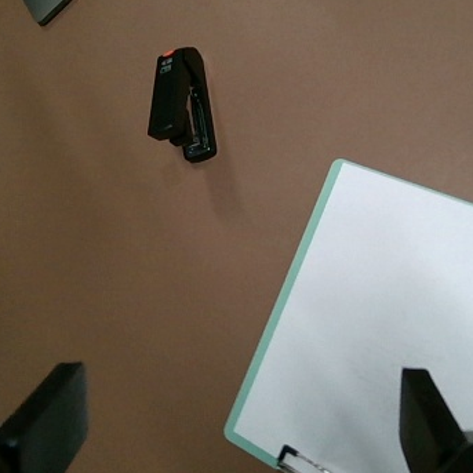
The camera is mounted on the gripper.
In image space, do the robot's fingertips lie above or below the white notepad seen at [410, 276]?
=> below
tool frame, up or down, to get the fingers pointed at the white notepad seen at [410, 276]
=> down
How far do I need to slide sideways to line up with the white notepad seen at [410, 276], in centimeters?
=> right 13.6 centimeters
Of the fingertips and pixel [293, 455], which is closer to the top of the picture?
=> the fingertips
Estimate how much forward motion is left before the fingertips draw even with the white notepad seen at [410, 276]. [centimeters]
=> ~34.0 centimeters
